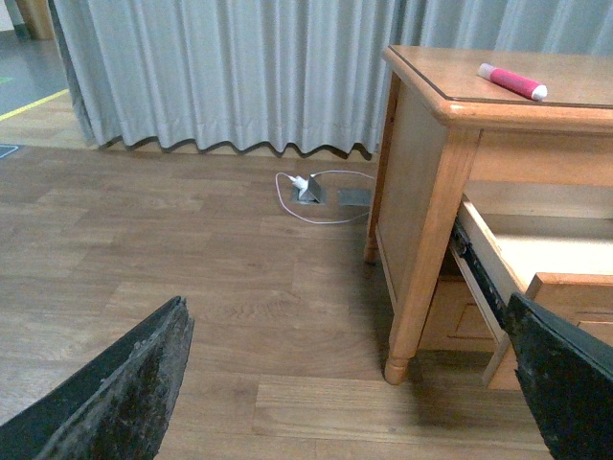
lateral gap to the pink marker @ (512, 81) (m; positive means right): 0.220
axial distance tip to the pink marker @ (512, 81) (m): 0.369
